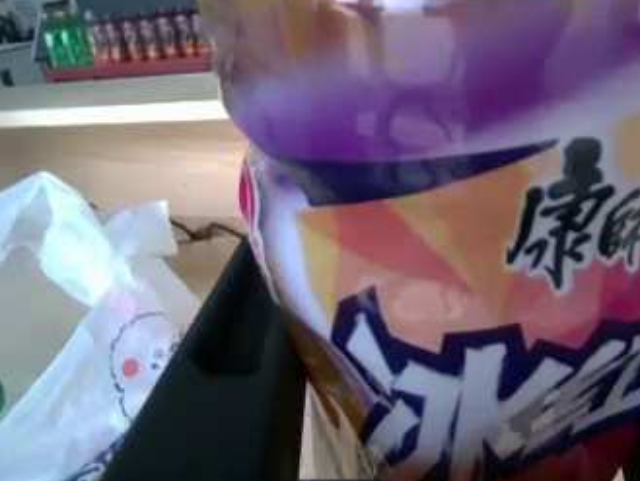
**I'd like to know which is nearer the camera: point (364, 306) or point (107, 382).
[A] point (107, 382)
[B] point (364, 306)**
B

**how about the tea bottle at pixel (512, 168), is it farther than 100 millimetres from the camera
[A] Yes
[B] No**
B

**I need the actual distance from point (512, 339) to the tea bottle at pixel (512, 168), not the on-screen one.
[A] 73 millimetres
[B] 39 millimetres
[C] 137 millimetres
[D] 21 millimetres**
D

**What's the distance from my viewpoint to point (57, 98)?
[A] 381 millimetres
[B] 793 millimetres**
B

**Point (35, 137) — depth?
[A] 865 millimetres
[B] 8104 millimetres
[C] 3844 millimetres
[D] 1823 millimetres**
A

